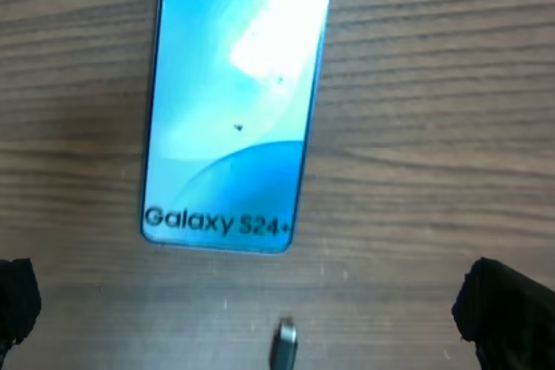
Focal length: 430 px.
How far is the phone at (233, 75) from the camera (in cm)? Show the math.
Physical size ≈ 7.3 cm
Edge pixels: (154, 67), (314, 85)
Size in the image = √((314 - 154)² + (85 - 67)²) = 161 px
Distance = focal length × physical size / size in the image = 430 × 7.3 / 161 = 19.5 cm
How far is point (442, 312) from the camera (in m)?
0.234
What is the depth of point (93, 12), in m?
0.194
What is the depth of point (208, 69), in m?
0.193
